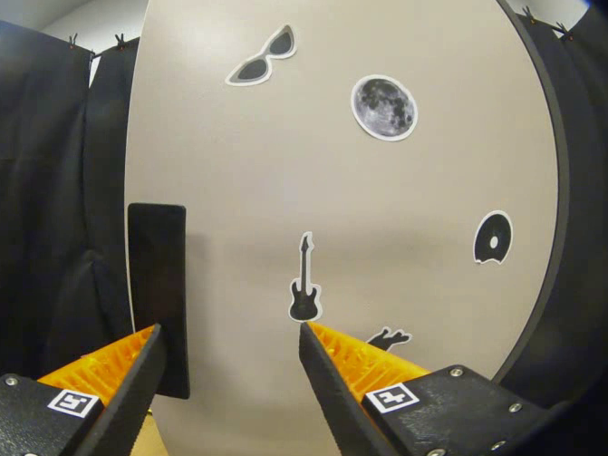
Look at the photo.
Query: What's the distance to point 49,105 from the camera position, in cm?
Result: The camera is 69.2 centimetres from point 49,105.
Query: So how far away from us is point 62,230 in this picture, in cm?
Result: I'd say 79.2 centimetres.
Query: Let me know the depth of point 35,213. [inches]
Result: Looks like 27.3 inches.
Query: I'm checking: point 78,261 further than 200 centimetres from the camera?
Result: No.
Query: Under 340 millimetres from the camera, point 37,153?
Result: No.
